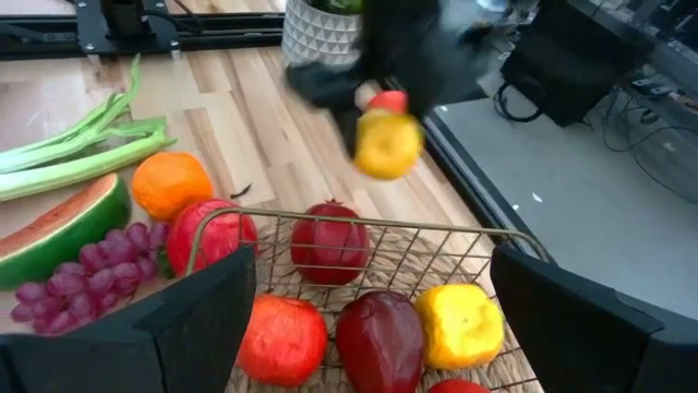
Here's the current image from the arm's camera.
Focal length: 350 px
Input: distance from camera to the surface at [471, 216] in metres? Leave out the unit.
Output: 0.495
Input: Work out how far the surface at [610, 18] is from the camera's viewpoint. [metres] Leave out the unit.
Output: 1.964
Input: Which sits further from the lens, the surface at [135, 329] or the surface at [347, 337]?
Output: surface at [347, 337]
Input: I'm trying to figure out how much farther back the surface at [640, 145] is than the surface at [297, 322]. Any idea in metres? Leave out the unit.
Output: 2.002
Input: Check: the surface at [272, 322] nearer than 0.12 metres to camera? Reply YES or NO.
Output: NO
